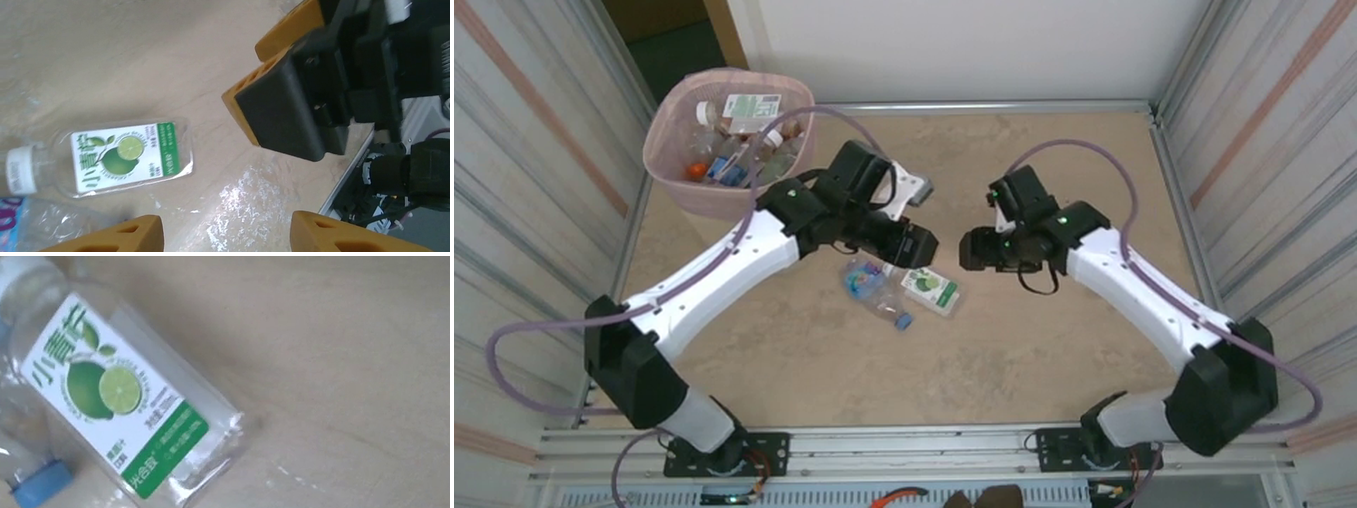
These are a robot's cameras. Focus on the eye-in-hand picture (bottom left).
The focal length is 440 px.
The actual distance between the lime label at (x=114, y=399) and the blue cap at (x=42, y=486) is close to 7.7 cm.
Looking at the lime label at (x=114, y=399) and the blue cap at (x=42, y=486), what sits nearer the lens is the lime label.
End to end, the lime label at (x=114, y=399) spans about 9.3 cm.
